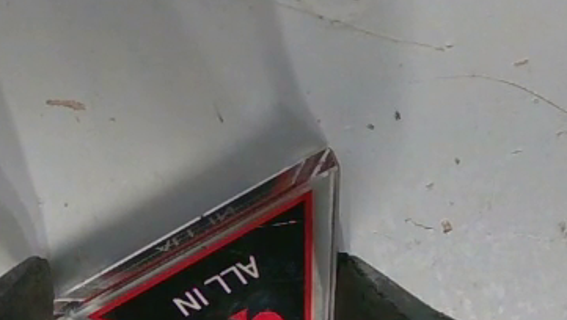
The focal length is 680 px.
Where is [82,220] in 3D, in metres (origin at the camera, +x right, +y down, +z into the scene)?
(-0.043, 0.013, 0.140)

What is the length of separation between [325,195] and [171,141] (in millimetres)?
33

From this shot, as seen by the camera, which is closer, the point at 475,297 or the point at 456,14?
the point at 456,14

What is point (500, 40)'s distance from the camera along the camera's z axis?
0.135 meters

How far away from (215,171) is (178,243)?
0.70 inches

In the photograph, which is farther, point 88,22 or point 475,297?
point 475,297

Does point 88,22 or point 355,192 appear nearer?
point 88,22

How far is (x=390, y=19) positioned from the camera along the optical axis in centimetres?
13.1

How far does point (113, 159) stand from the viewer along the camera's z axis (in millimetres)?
135

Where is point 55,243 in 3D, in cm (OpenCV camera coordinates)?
(-5.0, 1.8, 14.2)

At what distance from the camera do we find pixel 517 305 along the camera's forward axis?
0.162m

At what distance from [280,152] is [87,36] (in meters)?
0.045

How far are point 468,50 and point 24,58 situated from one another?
85 mm

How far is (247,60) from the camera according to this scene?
131mm

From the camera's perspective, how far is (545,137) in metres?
0.145

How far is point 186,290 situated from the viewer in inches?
5.61

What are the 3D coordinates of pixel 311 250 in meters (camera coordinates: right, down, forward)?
(0.005, 0.019, 0.142)

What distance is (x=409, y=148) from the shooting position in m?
0.142

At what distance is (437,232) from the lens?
0.151 meters

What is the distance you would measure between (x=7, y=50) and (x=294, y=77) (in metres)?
0.055
